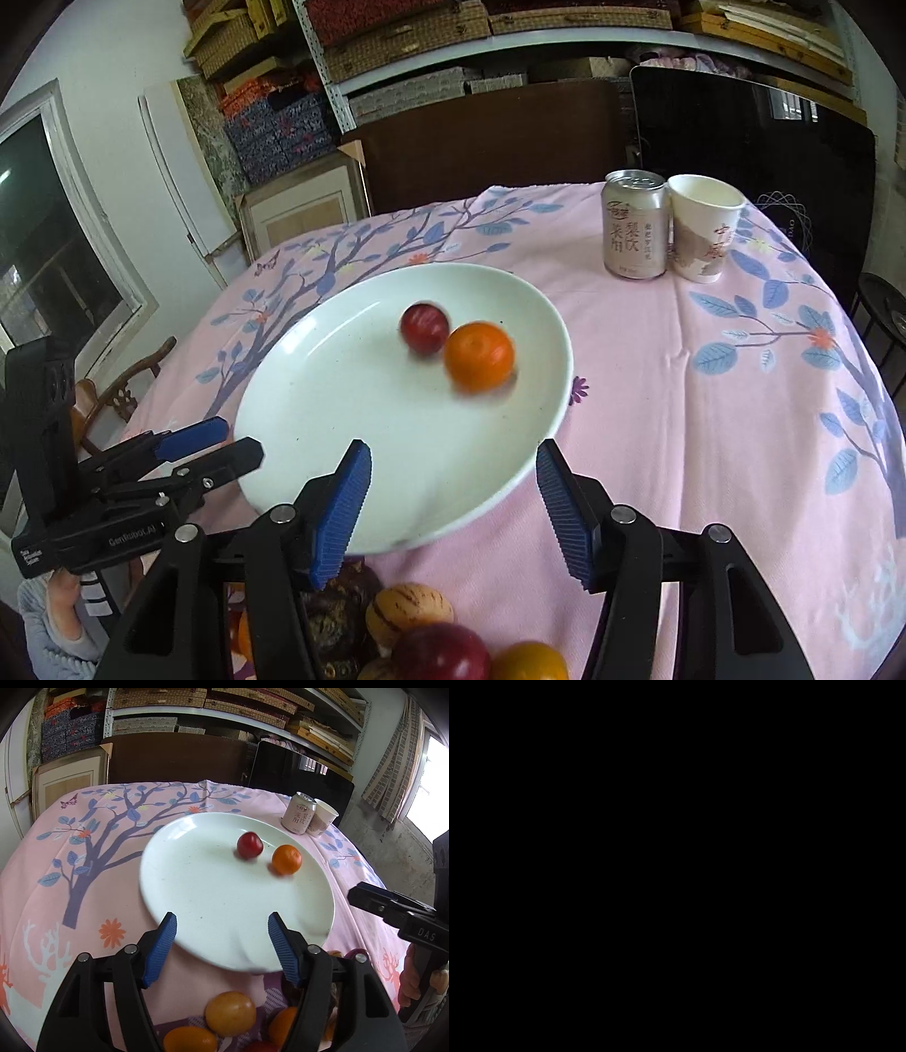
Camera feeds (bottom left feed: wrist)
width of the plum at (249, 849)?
Looks like 3.9 cm.

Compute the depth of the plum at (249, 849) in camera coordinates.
Looks like 23.8 cm.

